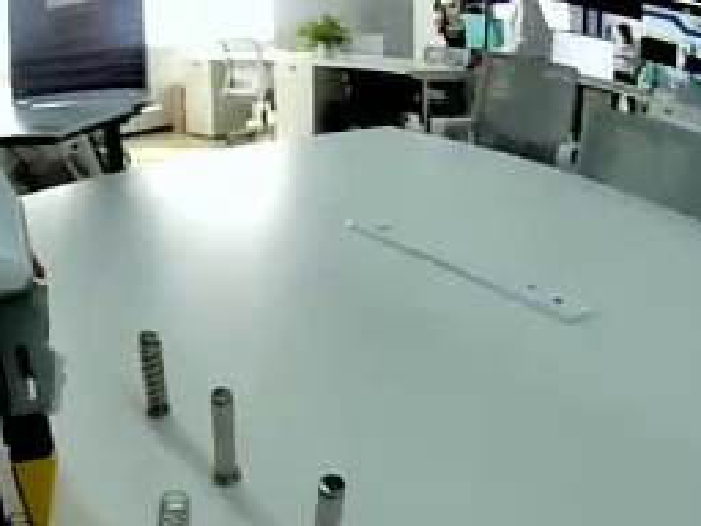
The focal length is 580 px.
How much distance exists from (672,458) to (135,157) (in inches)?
165.34

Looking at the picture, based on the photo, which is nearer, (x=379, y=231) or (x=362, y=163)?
(x=379, y=231)

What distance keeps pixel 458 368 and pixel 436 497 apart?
138 millimetres

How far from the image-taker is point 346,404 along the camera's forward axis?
0.37 metres

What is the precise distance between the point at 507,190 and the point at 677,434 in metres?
0.60

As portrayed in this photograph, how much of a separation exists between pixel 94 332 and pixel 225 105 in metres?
4.37

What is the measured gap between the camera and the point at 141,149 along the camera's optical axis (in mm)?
4230

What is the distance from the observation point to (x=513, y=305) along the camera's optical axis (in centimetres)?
53.4

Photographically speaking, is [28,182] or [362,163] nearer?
[362,163]

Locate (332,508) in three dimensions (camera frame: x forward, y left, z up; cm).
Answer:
(22.8, 0.4, -10.1)

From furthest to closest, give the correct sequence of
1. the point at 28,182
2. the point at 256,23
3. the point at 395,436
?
the point at 256,23 → the point at 28,182 → the point at 395,436

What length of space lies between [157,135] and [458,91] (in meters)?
2.47

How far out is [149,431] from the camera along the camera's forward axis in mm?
327

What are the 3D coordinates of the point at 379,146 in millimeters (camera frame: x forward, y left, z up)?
(1146, -63, 230)

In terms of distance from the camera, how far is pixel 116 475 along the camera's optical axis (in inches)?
11.37

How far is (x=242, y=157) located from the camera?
100.4 cm

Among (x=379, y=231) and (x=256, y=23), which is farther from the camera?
(x=256, y=23)

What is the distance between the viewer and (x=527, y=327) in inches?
19.53

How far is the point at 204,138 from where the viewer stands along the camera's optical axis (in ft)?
15.26

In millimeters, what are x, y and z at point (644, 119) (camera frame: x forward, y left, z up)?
(1047, -607, 299)

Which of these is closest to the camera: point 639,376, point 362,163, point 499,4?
point 639,376

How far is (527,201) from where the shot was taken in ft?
2.84

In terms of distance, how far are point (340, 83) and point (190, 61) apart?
139.0cm
